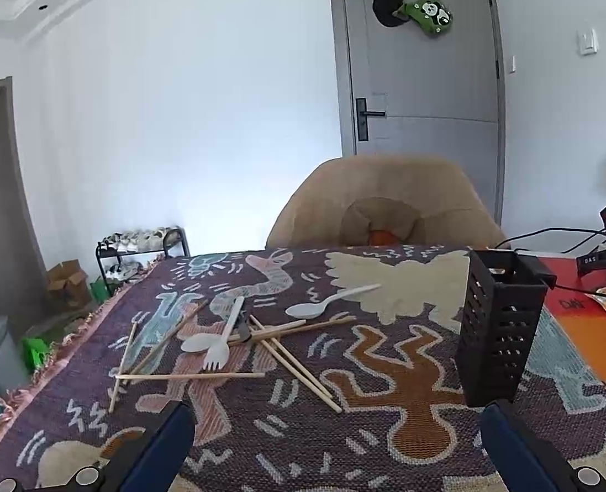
Q: Depth reading at the fork at (221, 343)? Answer in a sentence.
A: Relative to the camera, the fork at (221, 343) sits at a depth of 372 millimetres.
Q: What's the camera's distance to the chopsticks at (191, 376)? Answer in a sentence.
A: From the lens, the chopsticks at (191, 376) are about 325 millimetres away.
Q: Estimate depth: the black perforated utensil holder at (498, 328). Answer in a sentence.
A: The distance between the camera and the black perforated utensil holder at (498, 328) comes out to 220 millimetres.
Q: Give the depth of pixel (393, 70) relative to the camera. Tell me briefly.
A: In camera coordinates, pixel (393, 70) has a depth of 1564 millimetres.
